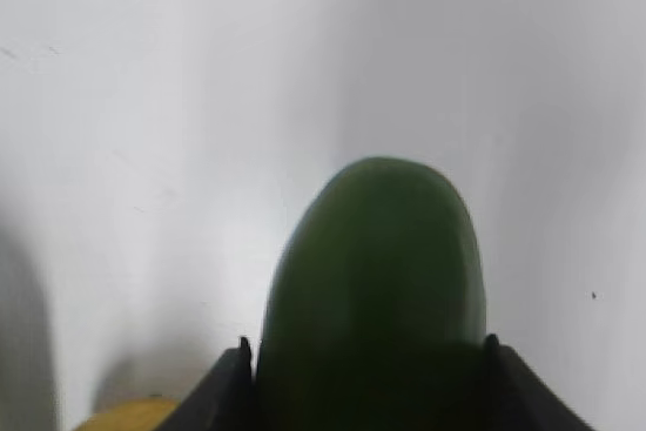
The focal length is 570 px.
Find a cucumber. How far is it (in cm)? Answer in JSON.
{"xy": [372, 347], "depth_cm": 9.5}
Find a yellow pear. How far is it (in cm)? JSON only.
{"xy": [138, 413], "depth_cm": 21.5}
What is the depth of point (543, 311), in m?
0.23
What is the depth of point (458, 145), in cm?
21.6
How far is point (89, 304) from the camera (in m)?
0.23
